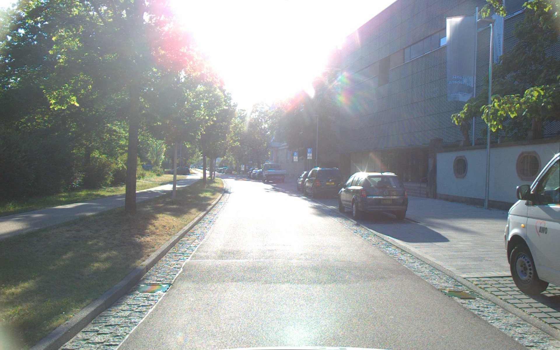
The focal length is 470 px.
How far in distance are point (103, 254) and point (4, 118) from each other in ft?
62.1

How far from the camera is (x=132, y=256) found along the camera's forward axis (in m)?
7.98

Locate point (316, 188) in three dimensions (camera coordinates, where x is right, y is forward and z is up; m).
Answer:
(1.76, 25.65, -0.83)

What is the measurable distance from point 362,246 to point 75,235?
19.3 feet

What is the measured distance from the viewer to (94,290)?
5845 millimetres

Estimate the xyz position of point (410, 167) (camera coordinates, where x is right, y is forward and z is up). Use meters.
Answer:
(10.61, 39.78, 0.39)

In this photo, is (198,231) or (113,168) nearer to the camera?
(198,231)

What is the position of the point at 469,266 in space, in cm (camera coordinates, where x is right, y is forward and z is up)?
(323, 821, -157)

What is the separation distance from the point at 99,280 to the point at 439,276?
5129mm

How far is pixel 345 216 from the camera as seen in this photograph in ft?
55.0

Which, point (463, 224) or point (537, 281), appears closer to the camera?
point (537, 281)

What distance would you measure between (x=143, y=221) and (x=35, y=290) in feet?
18.1

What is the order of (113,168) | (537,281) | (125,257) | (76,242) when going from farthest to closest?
(113,168)
(76,242)
(125,257)
(537,281)

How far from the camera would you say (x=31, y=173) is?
15.7 meters

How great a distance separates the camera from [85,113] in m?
25.5

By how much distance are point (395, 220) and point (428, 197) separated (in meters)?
10.8

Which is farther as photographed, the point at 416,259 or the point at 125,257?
the point at 416,259

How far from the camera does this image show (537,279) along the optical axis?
6.34 metres

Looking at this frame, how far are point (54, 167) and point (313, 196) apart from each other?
1317cm

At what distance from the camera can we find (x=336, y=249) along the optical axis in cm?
945

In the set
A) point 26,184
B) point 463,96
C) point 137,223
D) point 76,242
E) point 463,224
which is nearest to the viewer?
point 76,242

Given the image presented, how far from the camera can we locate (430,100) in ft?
114

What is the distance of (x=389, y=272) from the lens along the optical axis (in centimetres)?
752
